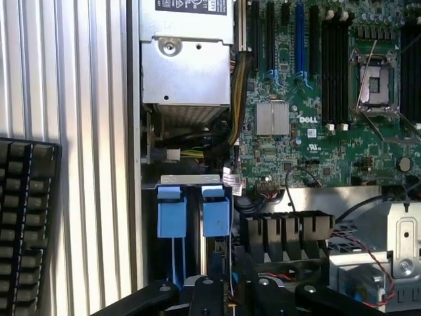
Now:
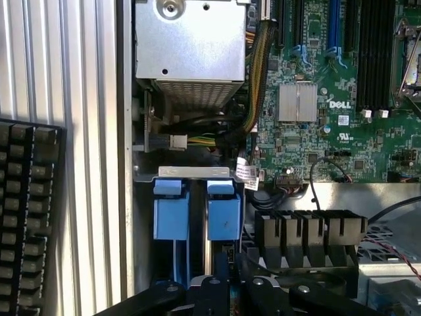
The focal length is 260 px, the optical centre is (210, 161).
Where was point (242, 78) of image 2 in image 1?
[228, 102]
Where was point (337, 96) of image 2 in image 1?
[305, 112]
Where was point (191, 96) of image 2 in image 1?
[183, 116]
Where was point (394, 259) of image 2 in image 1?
[358, 249]
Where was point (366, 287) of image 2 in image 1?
[336, 275]
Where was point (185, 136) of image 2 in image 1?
[179, 150]
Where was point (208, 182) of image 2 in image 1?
[203, 187]
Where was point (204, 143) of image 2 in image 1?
[194, 156]
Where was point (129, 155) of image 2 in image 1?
[138, 167]
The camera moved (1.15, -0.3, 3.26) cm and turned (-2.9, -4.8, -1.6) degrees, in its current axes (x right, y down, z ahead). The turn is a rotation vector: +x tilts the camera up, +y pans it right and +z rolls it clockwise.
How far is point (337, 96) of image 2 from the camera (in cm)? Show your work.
Same point in image 1: (305, 112)
Lens distortion: small
Without the rotation = (305, 112) rotated by (2.9, 4.8, 1.6) degrees = (333, 99)
Shift in x = 333 - 337 = -4 px, too small to triangulate
Depth by eye ~ 29.7 cm
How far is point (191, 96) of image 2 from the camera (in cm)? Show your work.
Same point in image 1: (183, 116)
Lens distortion: small
Without the rotation = (183, 116) rotated by (2.9, 4.8, 1.6) degrees = (206, 102)
Shift in x = 206 - 191 = 15 px
Pixels from centre = 206 - 210 = -4 px
Depth = (focal length * move right - pixels from centre * move ahead) / shift = (260 * 1.15 - (-4) * 3.26) / 15 = (299 - (-13.04)) / 15 = 312.04 / 15 = 20.8 cm
